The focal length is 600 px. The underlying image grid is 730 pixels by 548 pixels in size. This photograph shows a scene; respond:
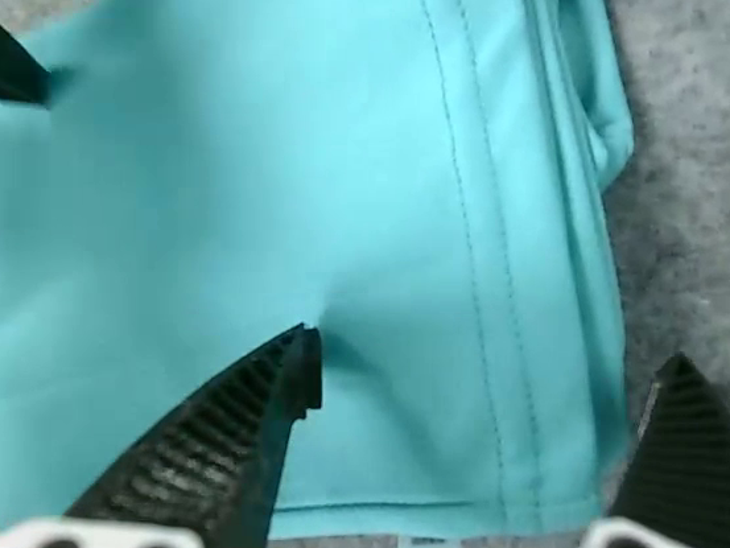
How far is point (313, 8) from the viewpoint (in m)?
0.143

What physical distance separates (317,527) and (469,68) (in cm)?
10.8

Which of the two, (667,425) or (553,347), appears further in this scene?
(553,347)

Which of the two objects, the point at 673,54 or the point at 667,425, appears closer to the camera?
the point at 667,425

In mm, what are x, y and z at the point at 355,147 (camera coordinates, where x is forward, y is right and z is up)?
(140, -2, 30)

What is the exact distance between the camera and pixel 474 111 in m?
0.126

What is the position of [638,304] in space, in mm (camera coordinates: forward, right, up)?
(127, 58, -6)

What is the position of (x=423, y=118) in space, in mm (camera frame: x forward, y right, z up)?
(132, 13, 35)

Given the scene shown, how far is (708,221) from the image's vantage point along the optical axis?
0.122 meters

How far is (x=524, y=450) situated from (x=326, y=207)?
70 mm

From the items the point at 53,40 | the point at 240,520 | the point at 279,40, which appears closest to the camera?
the point at 240,520

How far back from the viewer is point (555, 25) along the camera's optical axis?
0.402ft

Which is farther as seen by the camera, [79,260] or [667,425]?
[79,260]

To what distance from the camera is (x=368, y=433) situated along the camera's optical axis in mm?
136

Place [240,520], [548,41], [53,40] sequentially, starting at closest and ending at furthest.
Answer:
[240,520], [548,41], [53,40]

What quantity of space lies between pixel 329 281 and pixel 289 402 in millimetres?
37

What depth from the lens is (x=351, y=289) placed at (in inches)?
5.52

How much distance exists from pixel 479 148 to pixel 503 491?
7.3 cm

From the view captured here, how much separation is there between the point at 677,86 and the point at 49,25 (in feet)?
0.577

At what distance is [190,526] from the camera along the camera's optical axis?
80 mm

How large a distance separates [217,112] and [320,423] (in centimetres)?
8.3

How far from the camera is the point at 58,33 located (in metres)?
0.179

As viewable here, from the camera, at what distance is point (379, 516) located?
0.134 m
